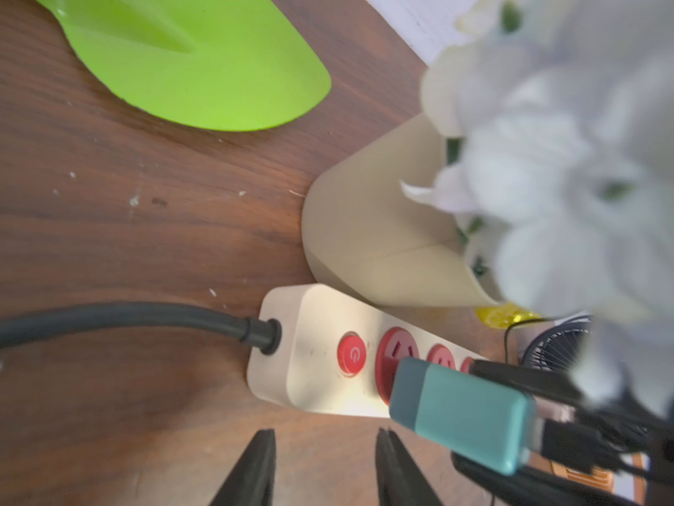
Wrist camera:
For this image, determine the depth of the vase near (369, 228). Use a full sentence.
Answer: The camera is separated from the vase near (369, 228) by 12.0 cm.
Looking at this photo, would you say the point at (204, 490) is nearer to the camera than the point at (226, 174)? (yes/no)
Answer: yes
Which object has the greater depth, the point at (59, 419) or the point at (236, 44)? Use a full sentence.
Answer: Comparing how far the point at (59, 419) and the point at (236, 44) are from the camera, the farther is the point at (236, 44).
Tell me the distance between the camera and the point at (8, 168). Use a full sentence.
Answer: The distance between the camera and the point at (8, 168) comes out to 8.3 cm.
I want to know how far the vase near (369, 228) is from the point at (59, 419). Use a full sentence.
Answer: The estimated distance from the point at (59, 419) to the vase near (369, 228) is 12.0 cm.
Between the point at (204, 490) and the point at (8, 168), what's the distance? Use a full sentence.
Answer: Taking depth into account, the point at (204, 490) and the point at (8, 168) are 12.1 cm apart.
